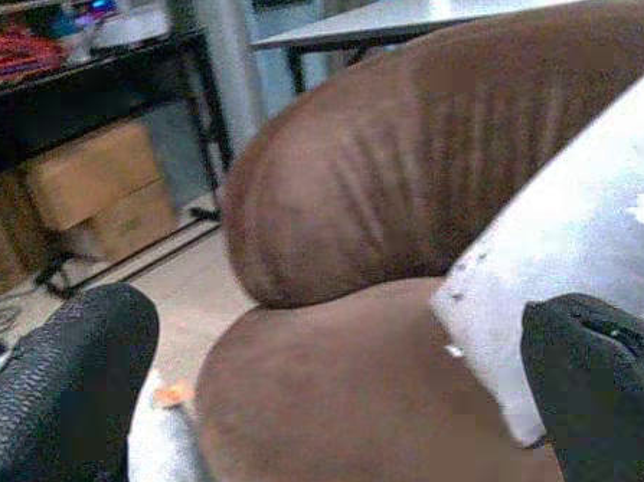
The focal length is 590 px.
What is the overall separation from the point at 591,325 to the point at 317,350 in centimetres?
68.5

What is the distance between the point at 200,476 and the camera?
68.4 cm

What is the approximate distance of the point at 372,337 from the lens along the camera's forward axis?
2.505 feet

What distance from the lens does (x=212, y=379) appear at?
0.785m

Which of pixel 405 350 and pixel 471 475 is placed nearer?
pixel 471 475

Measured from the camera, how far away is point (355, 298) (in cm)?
89.8

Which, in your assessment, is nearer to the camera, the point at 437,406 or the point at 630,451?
the point at 630,451

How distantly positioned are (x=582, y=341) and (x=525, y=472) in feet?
1.688

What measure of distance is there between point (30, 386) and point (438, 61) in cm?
90.5

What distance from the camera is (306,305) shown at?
910 millimetres

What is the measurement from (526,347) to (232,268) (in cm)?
83.2

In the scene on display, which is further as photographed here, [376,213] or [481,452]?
[376,213]

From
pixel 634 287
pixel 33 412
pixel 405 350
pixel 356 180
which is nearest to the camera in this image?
pixel 33 412

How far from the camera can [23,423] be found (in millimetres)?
60

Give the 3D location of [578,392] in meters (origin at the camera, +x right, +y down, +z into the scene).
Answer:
(0.037, 0.022, 0.083)

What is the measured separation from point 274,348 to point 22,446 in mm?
737

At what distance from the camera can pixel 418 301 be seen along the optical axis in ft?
2.791

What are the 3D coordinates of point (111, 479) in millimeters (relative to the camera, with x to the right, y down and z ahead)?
(-30, 34, 79)

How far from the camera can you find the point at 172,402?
76.7 centimetres

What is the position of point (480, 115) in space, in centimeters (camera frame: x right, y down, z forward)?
(22.5, -17.7, 85.3)

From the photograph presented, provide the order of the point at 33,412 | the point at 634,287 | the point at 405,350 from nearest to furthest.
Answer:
the point at 33,412 < the point at 634,287 < the point at 405,350

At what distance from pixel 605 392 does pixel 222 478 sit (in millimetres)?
640

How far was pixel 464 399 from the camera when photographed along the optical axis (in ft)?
2.048
